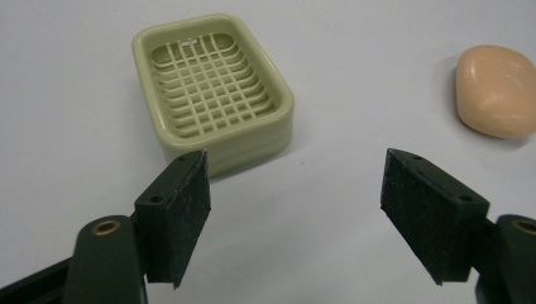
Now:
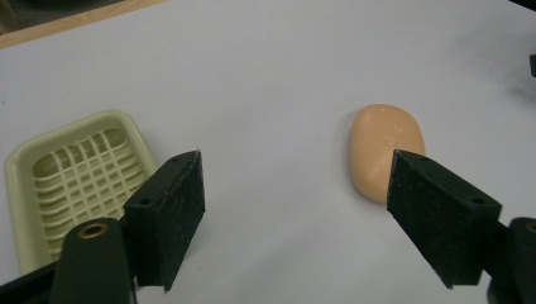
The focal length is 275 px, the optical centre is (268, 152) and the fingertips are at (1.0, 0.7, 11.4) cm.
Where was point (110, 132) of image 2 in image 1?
[218, 36]
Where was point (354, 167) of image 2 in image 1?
[463, 98]
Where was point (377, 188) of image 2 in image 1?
[491, 116]
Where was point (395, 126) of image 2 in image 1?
[510, 62]
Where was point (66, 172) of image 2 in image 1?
[179, 64]
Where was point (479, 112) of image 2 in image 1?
out of view
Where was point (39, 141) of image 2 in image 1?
[159, 30]
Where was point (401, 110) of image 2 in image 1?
[512, 50]
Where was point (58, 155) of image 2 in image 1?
[171, 48]
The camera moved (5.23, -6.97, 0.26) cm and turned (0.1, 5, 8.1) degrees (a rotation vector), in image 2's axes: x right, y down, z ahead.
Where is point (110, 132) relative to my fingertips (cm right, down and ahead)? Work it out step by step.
Same point in image 1: (218, 36)
Lens distortion: small
Corrected for the turn = (218, 36) rotated by (-0.1, -5, -8.1) degrees = (177, 44)
Parallax in y = 44 - 132 = -88 px
Pixels from centre = 44 - 152 = -108 px
Depth = (focal length * move down - pixels from centre * move ahead) / parallax = (275 * (-6.97) - (-108) * 0.26) / (-88) = (-1916.75 - (-28.08)) / (-88) = -1888.67 / (-88) = 21.5 cm
Right of the camera = (x - centre x) * depth / focal length = (110 - 268) * 21.5 / 275 = -12.4 cm
Down from the camera = (y - centre y) * depth / focal length = (132 - 152) * 21.5 / 275 = -1.6 cm
Offset = (right, down, depth) - fingertips = (-12.4, -1.6, 21.5) - (1.0, 0.7, 11.4) = (-13.4, -2.3, 10.1) cm
Would closing now pinch that exact spot? no
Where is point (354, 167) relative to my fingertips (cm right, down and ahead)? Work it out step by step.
Same point in image 1: (463, 98)
Lens distortion: small
Corrected for the turn = (463, 98) rotated by (-0.1, -5, -8.1) degrees = (420, 78)
Parallax in y = 78 - 167 = -89 px
Pixels from centre = 78 - 152 = -74 px
Depth = (focal length * move down - pixels from centre * move ahead) / parallax = (275 * (-6.97) - (-74) * 0.26) / (-89) = (-1916.75 - (-19.24)) / (-89) = -1897.51 / (-89) = 21.3 cm
Right of the camera = (x - centre x) * depth / focal length = (354 - 268) * 21.3 / 275 = 6.7 cm
Down from the camera = (y - centre y) * depth / focal length = (167 - 152) * 21.3 / 275 = 1.2 cm
Offset = (right, down, depth) - fingertips = (6.7, 1.2, 21.3) - (1.0, 0.7, 11.4) = (5.7, 0.5, 9.9) cm
Would closing now pinch that exact spot? no
